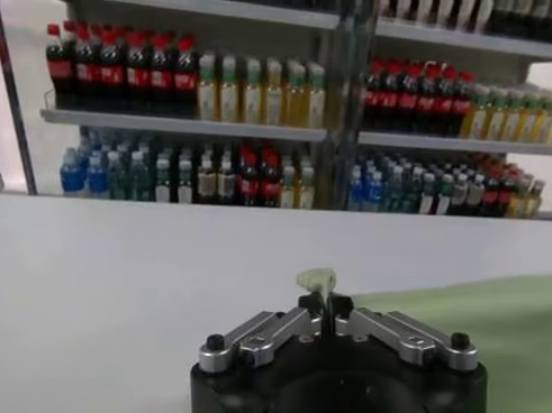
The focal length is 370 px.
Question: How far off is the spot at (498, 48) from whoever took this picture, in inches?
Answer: 48.1 inches or so.

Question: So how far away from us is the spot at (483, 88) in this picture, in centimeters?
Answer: Approximately 129.3 centimeters.

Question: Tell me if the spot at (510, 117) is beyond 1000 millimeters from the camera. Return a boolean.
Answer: true

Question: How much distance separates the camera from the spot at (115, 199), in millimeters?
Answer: Roughly 1291 millimeters from the viewpoint.

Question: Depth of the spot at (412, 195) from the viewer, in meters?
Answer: Roughly 1.403 meters.

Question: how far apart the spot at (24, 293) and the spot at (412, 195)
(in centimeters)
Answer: Just about 131.7 centimeters.

